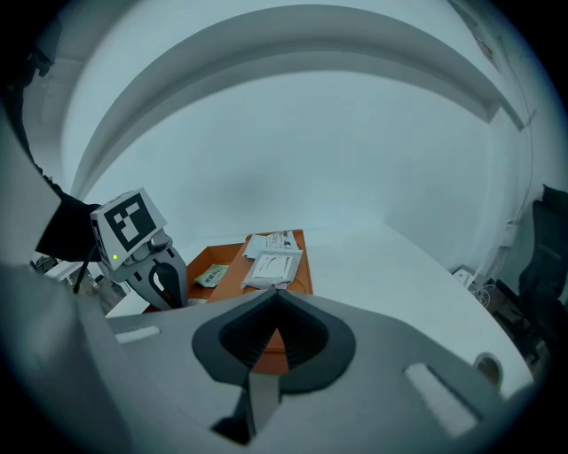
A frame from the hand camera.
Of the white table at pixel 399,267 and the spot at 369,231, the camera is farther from the spot at 369,231.
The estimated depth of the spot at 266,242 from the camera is 25.7 cm.
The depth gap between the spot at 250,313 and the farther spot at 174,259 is 11.5 cm.
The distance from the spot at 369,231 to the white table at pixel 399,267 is 18.8 cm.
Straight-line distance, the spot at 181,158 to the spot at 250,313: 63.4 cm.
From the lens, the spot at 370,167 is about 39.5 cm away.
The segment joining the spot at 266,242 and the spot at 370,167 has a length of 42.6 cm.
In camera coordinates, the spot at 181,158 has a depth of 44.2 cm.
